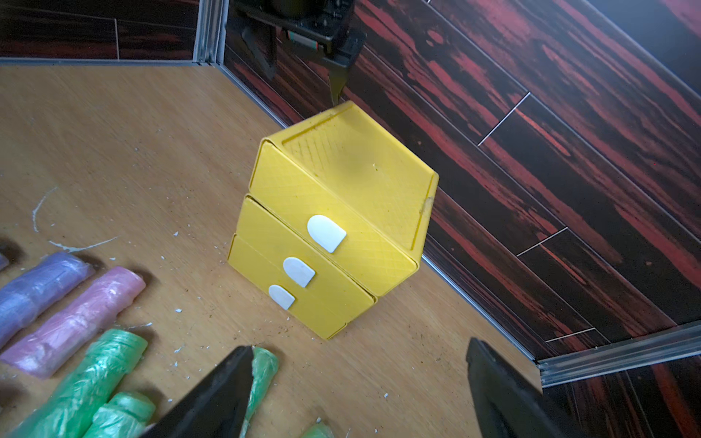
What's the remaining forward stroke to the green plastic roll at pixel column 120, row 420? -> ~5.3 cm.
Report the distance the drawer at pixel column 286, row 189 lies ahead of the fingertips along the gripper's heading. -> ~17.3 cm.
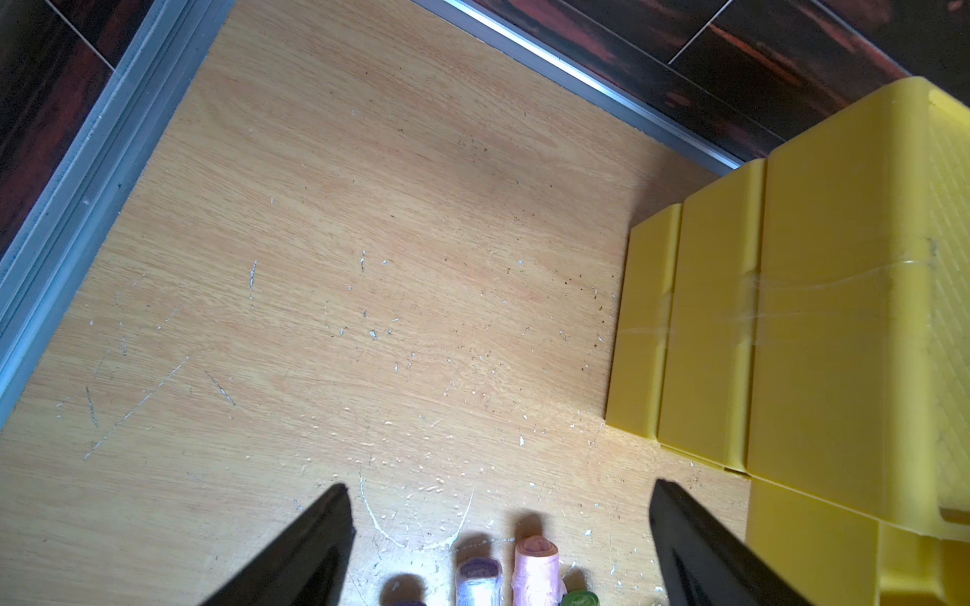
What's the remaining forward stroke to the pink roll? -> ~9.2 cm.
